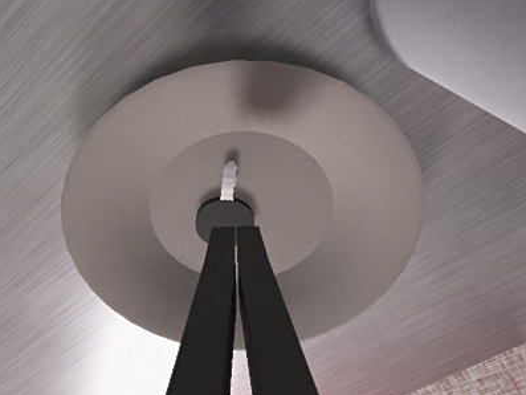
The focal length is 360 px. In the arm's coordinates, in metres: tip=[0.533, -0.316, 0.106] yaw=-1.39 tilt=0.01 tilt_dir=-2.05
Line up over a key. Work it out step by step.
Key: pixel (224, 207)
Spot straight below the gripper: (234, 205)
Error right in the image ≈ -0.004 m
Error up in the image ≈ -0.001 m
Image right, in the arm's axes = (cos(yaw), sin(yaw)) = (cos(-1.39), sin(-1.39)) = (0.180, -0.984)
Image up, in the arm's axes = (-sin(yaw), cos(yaw)) = (0.984, 0.180)
Move = error right * image right + error up * image up = -0.004 * (0.180, -0.984) + (-0.001) * (0.984, 0.180) = (-0.002, 0.004) m
Goal = tip + move = (0.533, -0.316) + (-0.002, 0.004) = (0.531, -0.312) m
Distance to move = sqrt((-0.002)^2 + 0.004^2) = 0.004 m
Lined up already (within 0.02 m)? 0.004 < 0.02, so yes
